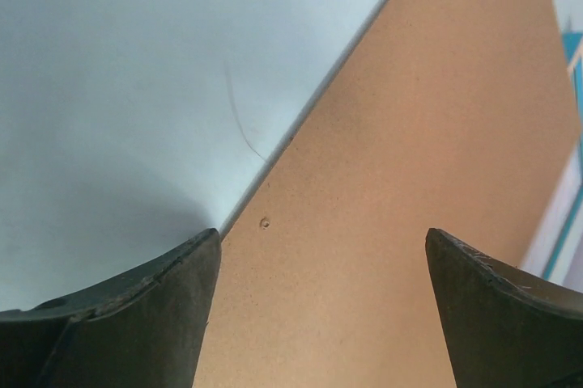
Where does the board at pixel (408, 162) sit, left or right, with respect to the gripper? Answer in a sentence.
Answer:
Horizontally, the board at pixel (408, 162) is offset from the gripper to the right.
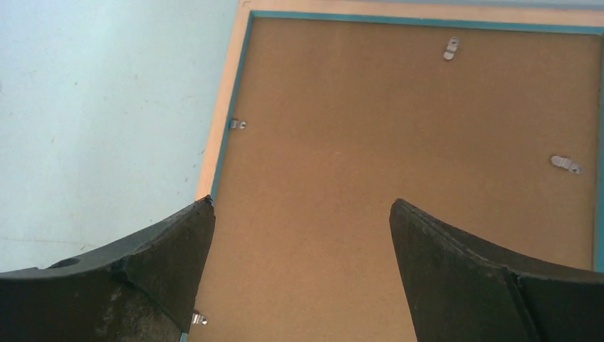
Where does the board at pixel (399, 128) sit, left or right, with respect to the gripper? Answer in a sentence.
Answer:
Horizontally, the board at pixel (399, 128) is offset from the gripper to the right.
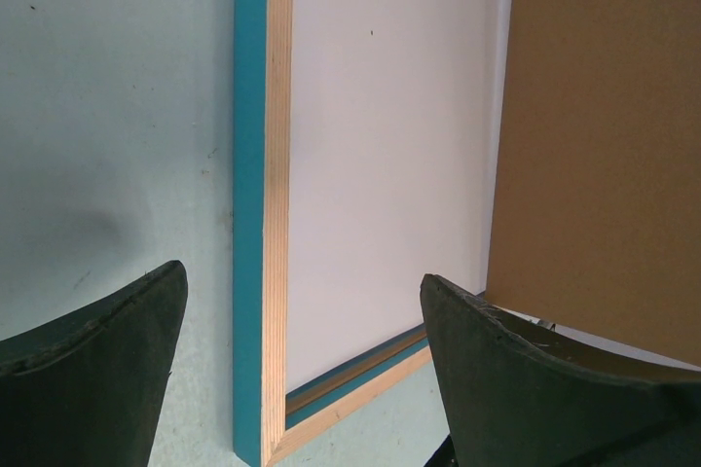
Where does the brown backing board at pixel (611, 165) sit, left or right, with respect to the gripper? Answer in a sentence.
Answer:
Horizontally, the brown backing board at pixel (611, 165) is offset from the gripper to the right.
